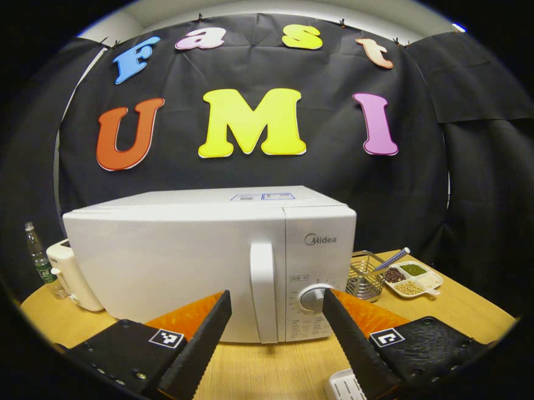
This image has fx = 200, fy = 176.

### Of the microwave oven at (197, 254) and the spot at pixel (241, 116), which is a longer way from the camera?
spot at pixel (241, 116)

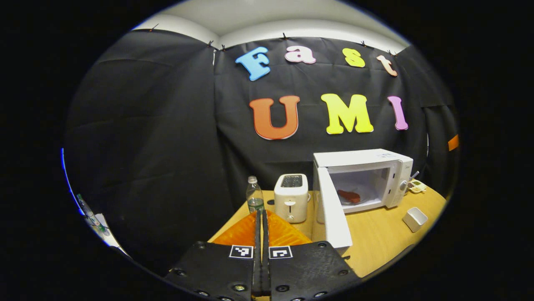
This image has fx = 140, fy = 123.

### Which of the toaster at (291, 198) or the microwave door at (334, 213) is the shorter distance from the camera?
microwave door

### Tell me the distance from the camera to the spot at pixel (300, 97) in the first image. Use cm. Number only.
57.8

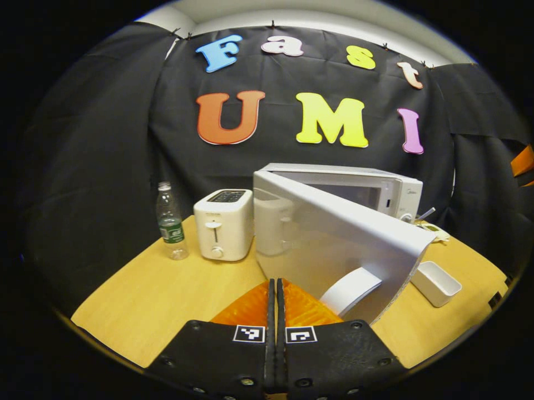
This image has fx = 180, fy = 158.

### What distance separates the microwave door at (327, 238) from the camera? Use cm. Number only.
14.4

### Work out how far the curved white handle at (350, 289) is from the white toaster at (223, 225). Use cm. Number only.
31.7

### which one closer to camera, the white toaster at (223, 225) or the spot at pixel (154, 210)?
white toaster at (223, 225)

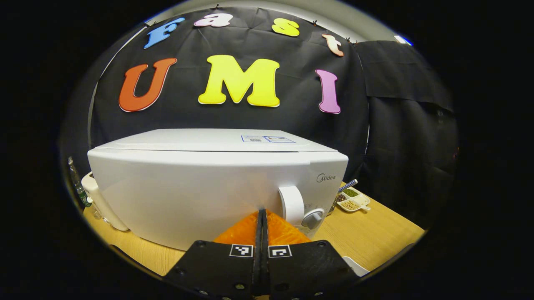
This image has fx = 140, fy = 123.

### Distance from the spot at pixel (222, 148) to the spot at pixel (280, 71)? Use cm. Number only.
57.8

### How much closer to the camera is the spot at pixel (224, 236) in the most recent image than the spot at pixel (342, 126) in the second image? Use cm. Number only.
61.7

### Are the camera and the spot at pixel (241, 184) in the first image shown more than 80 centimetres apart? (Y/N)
N

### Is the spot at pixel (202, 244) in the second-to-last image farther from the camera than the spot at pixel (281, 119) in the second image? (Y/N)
N

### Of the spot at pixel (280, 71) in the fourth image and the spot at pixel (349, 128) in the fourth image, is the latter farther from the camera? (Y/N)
Y

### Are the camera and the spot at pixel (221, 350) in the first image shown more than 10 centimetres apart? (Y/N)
Y

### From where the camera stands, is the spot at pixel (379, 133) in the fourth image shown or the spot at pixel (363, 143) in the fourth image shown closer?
spot at pixel (379, 133) in the fourth image shown

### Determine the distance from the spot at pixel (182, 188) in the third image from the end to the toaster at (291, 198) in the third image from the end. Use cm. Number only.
53.7

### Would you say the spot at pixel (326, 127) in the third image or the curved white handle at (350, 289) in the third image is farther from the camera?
spot at pixel (326, 127) in the third image

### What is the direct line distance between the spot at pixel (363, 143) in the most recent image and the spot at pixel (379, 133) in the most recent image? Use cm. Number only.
14.5

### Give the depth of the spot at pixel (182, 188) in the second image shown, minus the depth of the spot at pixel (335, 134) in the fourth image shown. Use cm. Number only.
-8.5

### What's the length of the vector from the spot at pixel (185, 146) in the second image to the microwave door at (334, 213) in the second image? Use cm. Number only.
67.8

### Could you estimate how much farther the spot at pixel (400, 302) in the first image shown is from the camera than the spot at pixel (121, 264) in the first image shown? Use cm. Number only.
9.3

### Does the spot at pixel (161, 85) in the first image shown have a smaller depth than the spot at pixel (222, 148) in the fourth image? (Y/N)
N

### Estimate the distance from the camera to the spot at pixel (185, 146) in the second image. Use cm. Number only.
58.5

